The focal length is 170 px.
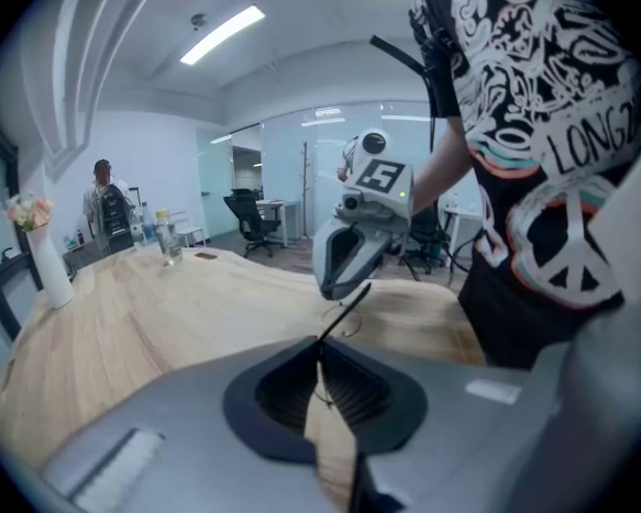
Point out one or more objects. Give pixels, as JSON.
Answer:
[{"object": "person", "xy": [102, 174]}, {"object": "glasses", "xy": [343, 315]}]

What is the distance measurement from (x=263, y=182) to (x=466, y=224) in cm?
397.4

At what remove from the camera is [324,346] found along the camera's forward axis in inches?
3.93

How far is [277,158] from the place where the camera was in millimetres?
3128

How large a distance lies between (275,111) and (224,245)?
3012mm

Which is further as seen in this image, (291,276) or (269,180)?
(269,180)

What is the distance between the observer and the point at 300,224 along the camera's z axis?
3.342m

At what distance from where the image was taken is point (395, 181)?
0.181 meters

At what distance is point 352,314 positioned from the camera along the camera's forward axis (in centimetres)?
26.3

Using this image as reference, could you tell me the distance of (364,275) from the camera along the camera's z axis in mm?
178

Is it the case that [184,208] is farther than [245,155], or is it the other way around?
[245,155]

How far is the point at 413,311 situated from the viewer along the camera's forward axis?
26.3 cm

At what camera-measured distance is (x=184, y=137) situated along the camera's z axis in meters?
2.356

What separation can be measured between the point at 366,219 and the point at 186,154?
13.650 feet

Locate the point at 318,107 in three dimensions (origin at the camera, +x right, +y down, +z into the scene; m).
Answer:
(-0.027, -2.850, 2.529)

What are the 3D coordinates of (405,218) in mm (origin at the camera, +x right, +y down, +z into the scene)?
(105, -48, 192)

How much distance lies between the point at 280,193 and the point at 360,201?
11.453 feet

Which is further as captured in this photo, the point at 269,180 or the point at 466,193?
the point at 269,180
